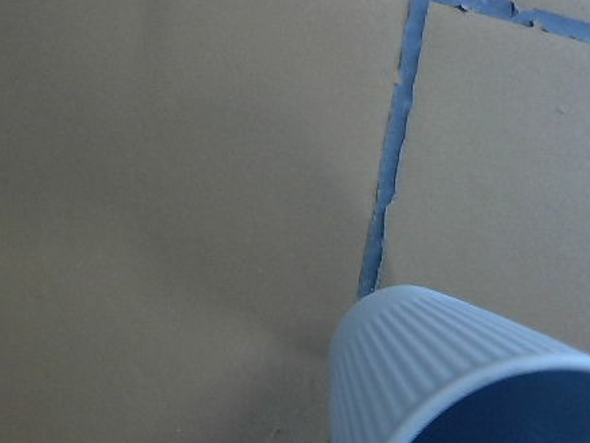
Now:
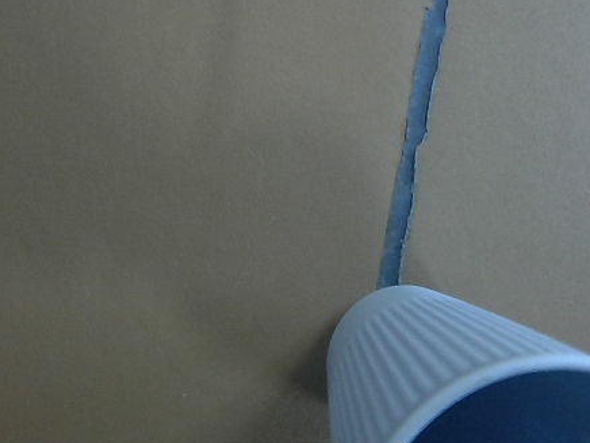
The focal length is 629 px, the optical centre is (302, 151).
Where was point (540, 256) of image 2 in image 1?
[493, 302]
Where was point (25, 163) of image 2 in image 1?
[40, 222]
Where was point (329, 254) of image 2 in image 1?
[309, 301]
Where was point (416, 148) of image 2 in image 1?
[385, 207]
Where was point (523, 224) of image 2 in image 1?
[478, 273]
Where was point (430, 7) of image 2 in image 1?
[399, 83]
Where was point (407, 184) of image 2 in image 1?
[378, 239]
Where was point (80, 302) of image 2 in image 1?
[88, 346]
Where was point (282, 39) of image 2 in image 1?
[269, 112]
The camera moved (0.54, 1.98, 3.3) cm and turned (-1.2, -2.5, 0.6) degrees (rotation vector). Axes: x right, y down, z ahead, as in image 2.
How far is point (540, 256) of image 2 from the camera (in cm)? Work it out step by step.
Same point in image 1: (493, 302)
Lens distortion: small
Corrected for the turn = (493, 302) rotated by (1.2, 2.5, -0.6) degrees = (524, 288)
Disparity in y = 288 - 256 = 32 px
Pixels from centre = 288 - 151 = 137 px
Depth = (focal length * move down - pixels from centre * move ahead) / disparity = (629 * 1.98 - 137 * 3.3) / 32 = (1245.42 - 452.1) / 32 = 793.32 / 32 = 24.8 cm
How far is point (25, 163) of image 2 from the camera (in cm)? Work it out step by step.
Same point in image 1: (40, 222)
Lens distortion: small
Corrected for the turn = (40, 222) rotated by (1.2, 2.5, -0.6) degrees = (73, 210)
Disparity in x = 73 - 25 = 48 px
Pixels from centre = 73 - 302 = -229 px
Depth = (focal length * move right - pixels from centre * move ahead) / disparity = (629 * 0.54 - (-229) * 3.3) / 48 = (339.66 - (-755.7)) / 48 = 1095.36 / 48 = 22.8 cm
